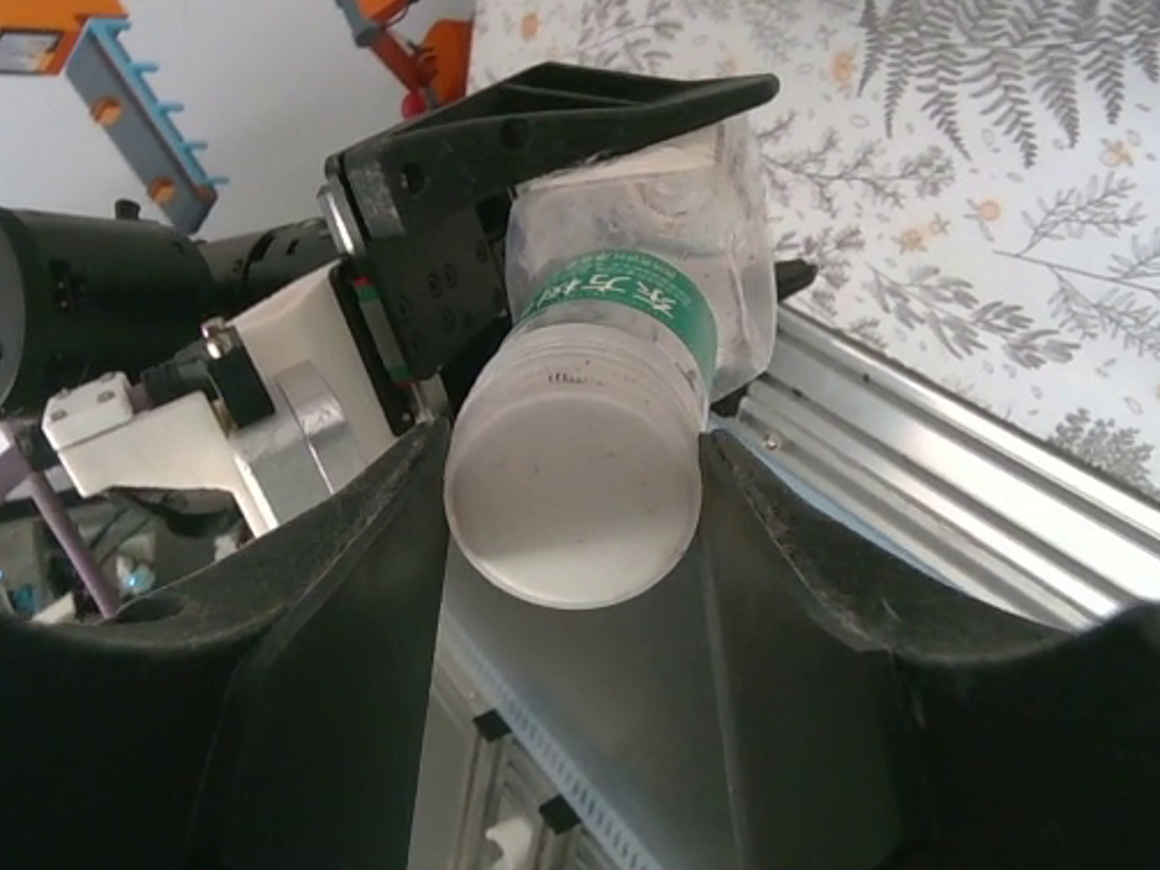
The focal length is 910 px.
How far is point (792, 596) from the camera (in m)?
0.08
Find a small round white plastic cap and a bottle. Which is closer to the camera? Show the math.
Small round white plastic cap: pixel (573, 455), depth ≈ 13.2 cm
Bottle: pixel (639, 280), depth ≈ 17.1 cm
Comparison: 13.2 < 17.1
Closer: small round white plastic cap
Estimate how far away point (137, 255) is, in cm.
25.0
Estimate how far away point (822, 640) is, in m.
0.07
